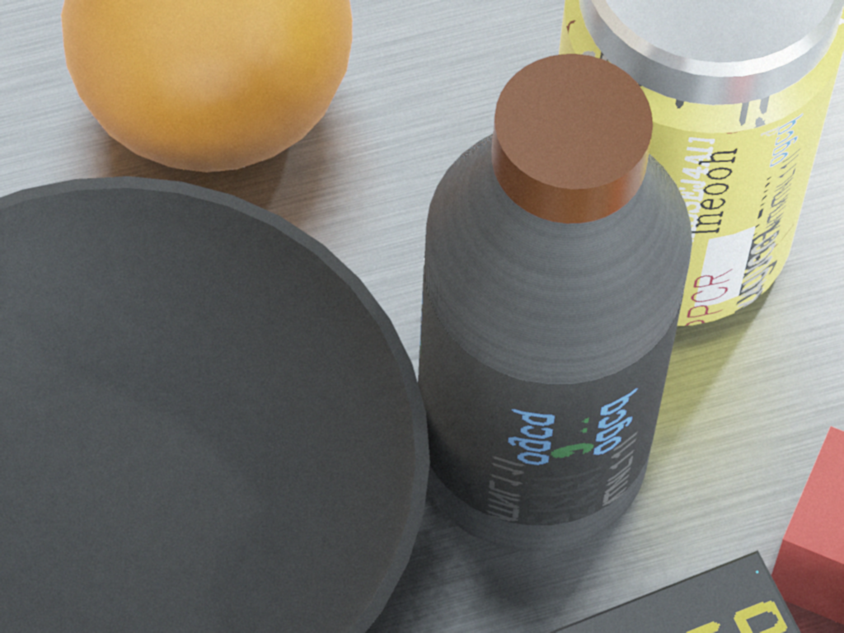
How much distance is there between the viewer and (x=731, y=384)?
27.73 inches

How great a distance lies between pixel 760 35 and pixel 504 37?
0.141 metres

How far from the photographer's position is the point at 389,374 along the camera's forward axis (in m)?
0.668

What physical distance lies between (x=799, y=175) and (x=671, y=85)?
0.058 m

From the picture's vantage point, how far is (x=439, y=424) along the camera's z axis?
25.67 inches

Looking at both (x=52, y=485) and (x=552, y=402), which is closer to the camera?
(x=552, y=402)

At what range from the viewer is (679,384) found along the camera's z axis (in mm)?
704

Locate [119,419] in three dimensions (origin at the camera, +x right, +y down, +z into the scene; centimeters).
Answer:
(-6.9, 2.4, 69.2)

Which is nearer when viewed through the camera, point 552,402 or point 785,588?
point 552,402

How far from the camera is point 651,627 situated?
0.579m

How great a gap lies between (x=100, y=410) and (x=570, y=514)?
0.112 metres

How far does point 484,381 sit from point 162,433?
104mm

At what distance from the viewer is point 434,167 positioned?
28.73 inches

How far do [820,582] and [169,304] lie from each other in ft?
0.529

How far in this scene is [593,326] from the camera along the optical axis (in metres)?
0.593

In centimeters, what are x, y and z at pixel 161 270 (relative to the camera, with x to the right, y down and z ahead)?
(-6.0, -1.1, 69.4)

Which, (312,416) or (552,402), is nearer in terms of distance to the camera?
(552,402)

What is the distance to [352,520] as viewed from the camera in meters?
0.670

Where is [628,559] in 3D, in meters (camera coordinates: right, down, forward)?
(0.047, 0.055, 0.683)

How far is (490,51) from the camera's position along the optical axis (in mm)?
746

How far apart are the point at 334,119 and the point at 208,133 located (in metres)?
0.055
